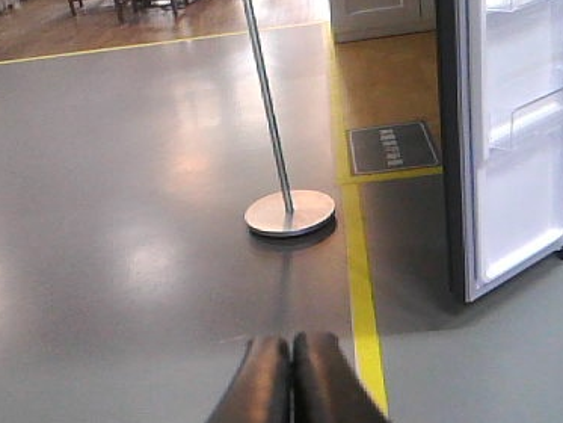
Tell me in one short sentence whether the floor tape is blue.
No, the floor tape is yellow.
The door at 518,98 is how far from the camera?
1.50 meters
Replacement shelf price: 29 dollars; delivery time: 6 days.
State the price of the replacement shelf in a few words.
29 dollars
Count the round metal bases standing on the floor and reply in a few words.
One round base
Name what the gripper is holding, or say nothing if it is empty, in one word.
Nothing
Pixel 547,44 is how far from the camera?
1.50 meters
